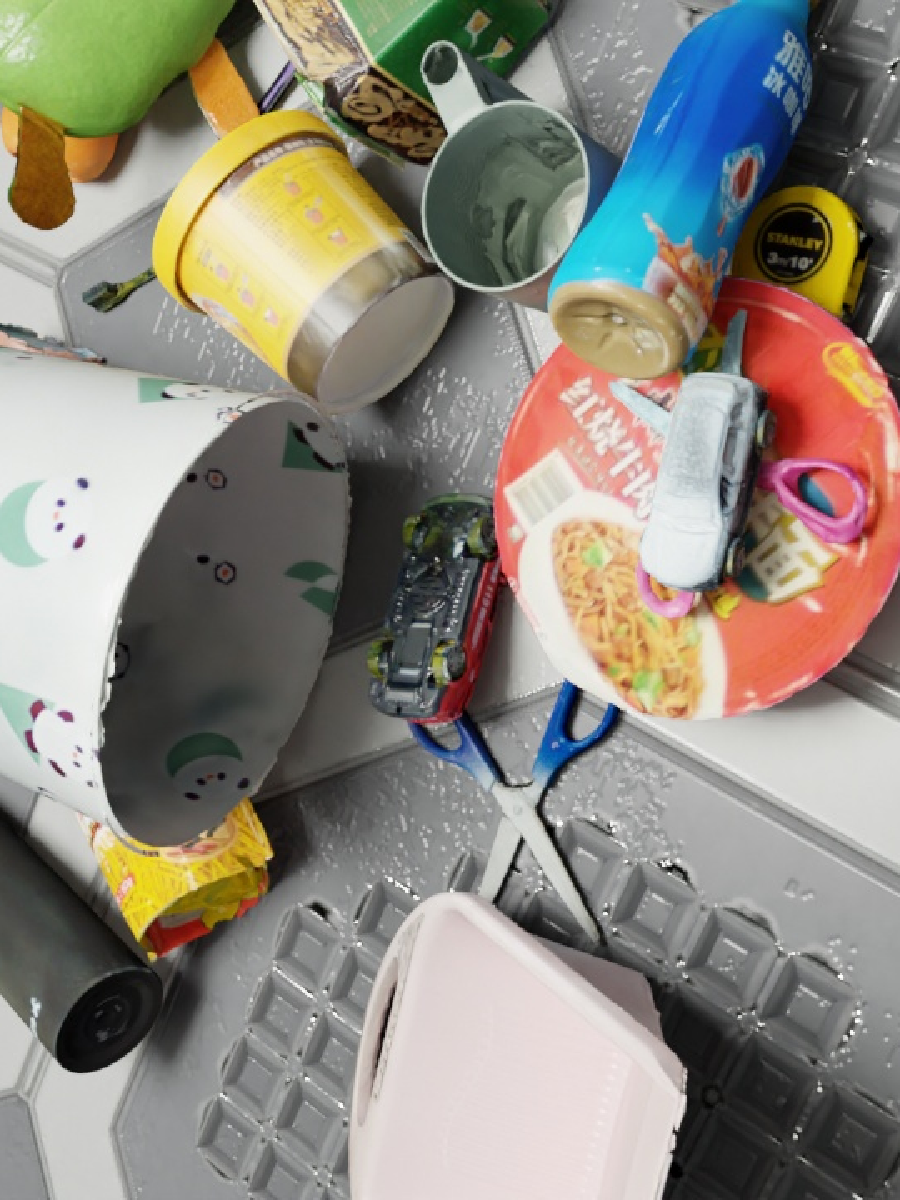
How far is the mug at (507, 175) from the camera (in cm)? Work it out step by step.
Opposite edges: (421, 64), (617, 168)
True span ≈ 10.3 cm
Span in the image = √((617 - 421)² + (168 - 64)²) = 222 px
Focal length ≈ 1530 px
Distance = focal length × true span / span in the image = 1530 × 10.3 / 222 = 71.0 cm
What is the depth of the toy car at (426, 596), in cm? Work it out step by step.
Opposite edges: (470, 494), (408, 722)
True span ≈ 11.8 cm
Span in the image = √((470 - 408)² + (722 - 494)²) = 236 px
Distance = focal length × true span / span in the image = 1530 × 11.8 / 236 = 76.5 cm
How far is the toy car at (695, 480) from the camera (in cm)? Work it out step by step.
Opposite edges: (728, 374), (681, 590)
True span ≈ 8.9 cm
Span in the image = √((728 - 681)² + (590 - 374)²) = 221 px
Distance = focal length × true span / span in the image = 1530 × 8.9 / 221 = 61.6 cm
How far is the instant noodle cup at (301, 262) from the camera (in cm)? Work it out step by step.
Opposite edges: (199, 158), (413, 372)
True span ≈ 15.4 cm
Span in the image = √((413 - 199)² + (372 - 158)²) = 303 px
Distance = focal length × true span / span in the image = 1530 × 15.4 / 303 = 77.8 cm
